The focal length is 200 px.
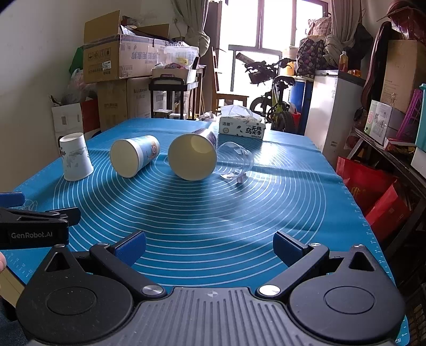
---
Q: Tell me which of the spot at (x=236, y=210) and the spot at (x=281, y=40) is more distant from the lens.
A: The spot at (x=281, y=40).
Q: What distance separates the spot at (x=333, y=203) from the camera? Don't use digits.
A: Thirty-one centimetres.
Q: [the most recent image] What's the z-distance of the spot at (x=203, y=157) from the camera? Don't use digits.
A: Thirty-two centimetres.
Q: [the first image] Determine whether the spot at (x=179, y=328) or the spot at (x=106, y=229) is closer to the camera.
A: The spot at (x=179, y=328).
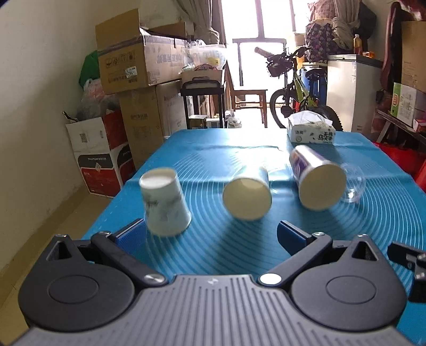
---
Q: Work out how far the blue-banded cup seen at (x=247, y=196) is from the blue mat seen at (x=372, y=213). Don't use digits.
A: Twenty-three centimetres.
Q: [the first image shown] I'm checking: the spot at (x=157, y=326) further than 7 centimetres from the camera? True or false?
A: False.
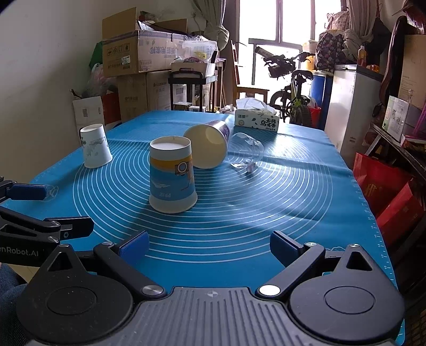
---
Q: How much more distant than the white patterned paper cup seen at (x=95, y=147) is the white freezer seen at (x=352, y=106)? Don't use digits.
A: Seventy-one centimetres.
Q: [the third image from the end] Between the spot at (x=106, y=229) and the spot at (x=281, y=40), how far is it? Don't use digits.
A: Three hundred twenty-seven centimetres.
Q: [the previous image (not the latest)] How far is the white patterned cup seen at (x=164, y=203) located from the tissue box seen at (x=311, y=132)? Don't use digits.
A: Forty-four centimetres.
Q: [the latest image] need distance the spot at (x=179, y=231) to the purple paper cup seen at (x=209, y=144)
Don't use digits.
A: Seventeen centimetres.
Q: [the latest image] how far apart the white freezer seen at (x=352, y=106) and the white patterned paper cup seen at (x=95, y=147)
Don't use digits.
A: One hundred forty-nine centimetres.
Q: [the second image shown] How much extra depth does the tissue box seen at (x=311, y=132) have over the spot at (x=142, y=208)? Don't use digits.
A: Sixteen centimetres.
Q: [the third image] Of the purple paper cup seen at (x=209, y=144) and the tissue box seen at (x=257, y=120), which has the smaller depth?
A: The purple paper cup.
